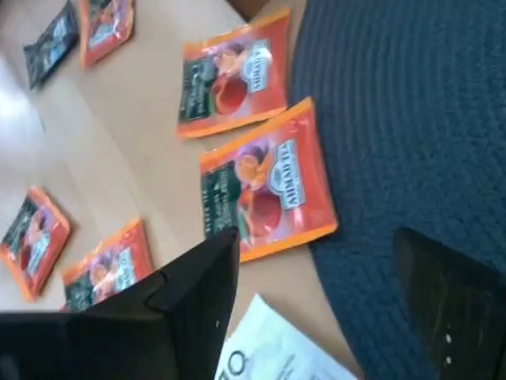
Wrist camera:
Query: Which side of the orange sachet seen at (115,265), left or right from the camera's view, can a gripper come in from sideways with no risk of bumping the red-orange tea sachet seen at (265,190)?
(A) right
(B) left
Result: B
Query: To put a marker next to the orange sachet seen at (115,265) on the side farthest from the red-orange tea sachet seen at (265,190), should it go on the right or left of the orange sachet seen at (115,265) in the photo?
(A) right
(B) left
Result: B
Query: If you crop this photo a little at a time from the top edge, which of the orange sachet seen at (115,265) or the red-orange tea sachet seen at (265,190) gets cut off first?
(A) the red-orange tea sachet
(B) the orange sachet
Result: A
